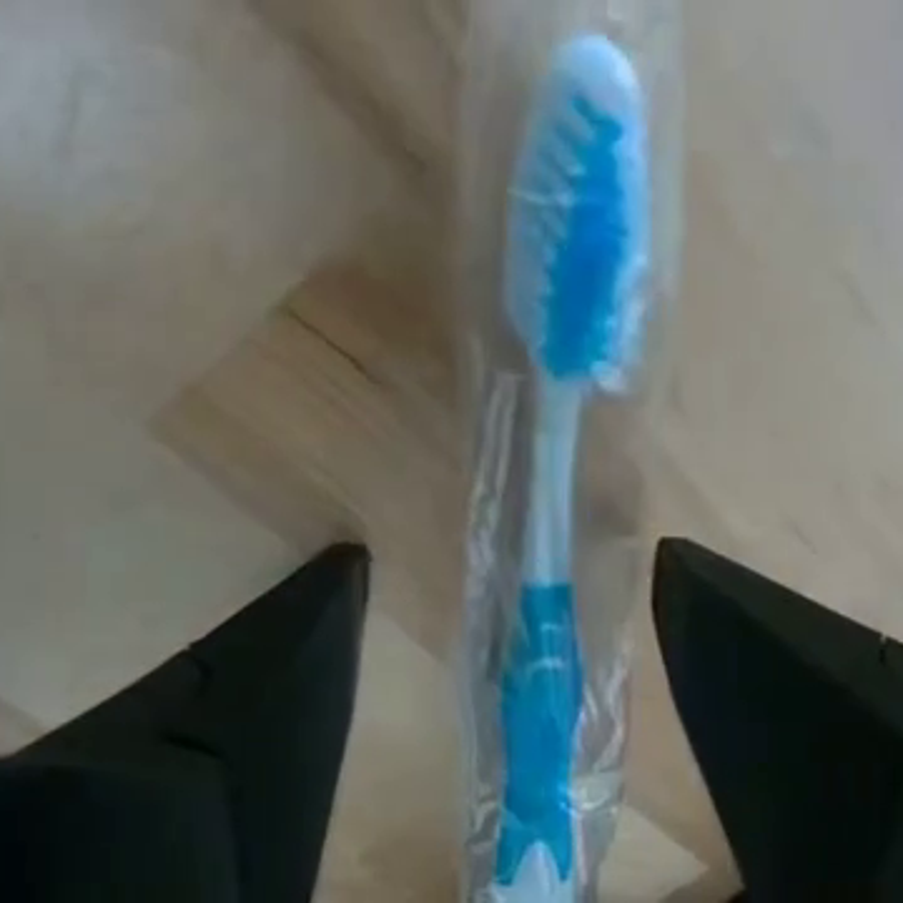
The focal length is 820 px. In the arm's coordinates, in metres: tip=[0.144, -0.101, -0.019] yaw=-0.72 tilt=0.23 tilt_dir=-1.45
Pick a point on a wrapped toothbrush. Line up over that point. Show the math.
Wrapped toothbrush: at (553, 477)
Where the gripper would land: (521, 582)
Offset right in the picture ≈ 0.002 m
Offset up in the picture ≈ 0.019 m
Picture right, in the arm's axes = (cos(yaw), sin(yaw)) = (cos(-0.72), sin(-0.72)) = (0.752, -0.659)
Picture up, in the arm's axes = (-sin(yaw), cos(yaw)) = (0.659, 0.752)
Move = offset right * picture right + offset up * picture up = 0.002 * (0.752, -0.659) + 0.019 * (0.659, 0.752) = (0.014, 0.013) m
Target = tip + move = (0.144, -0.101) + (0.014, 0.013) = (0.158, -0.088) m
Distance to move = sqrt(0.014^2 + 0.013^2) = 0.019 m
Lined up already (within 0.02 m)? 0.019 < 0.02, so yes
